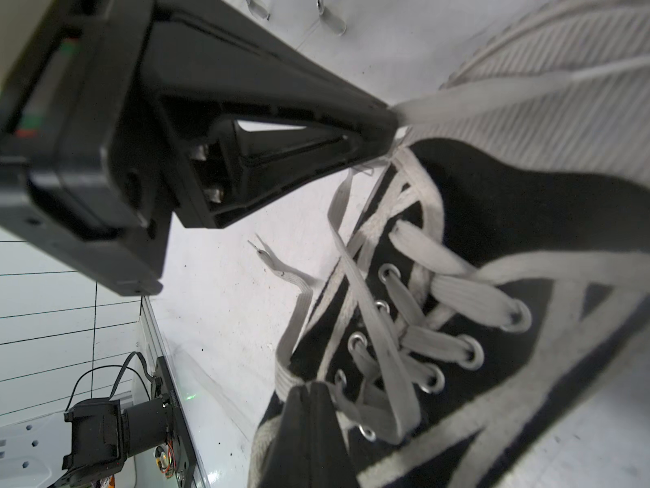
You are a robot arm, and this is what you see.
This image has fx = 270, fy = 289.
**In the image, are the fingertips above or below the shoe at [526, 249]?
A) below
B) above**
A

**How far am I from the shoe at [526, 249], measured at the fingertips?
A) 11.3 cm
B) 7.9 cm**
B

